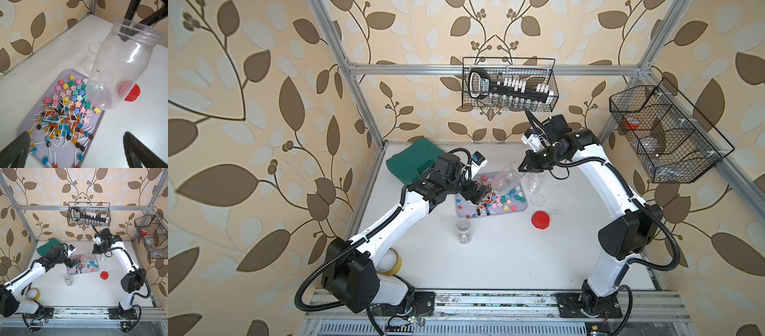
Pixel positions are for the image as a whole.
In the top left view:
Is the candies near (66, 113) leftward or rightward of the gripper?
Left.
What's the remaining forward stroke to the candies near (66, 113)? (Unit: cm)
I'd say 18.8 cm.
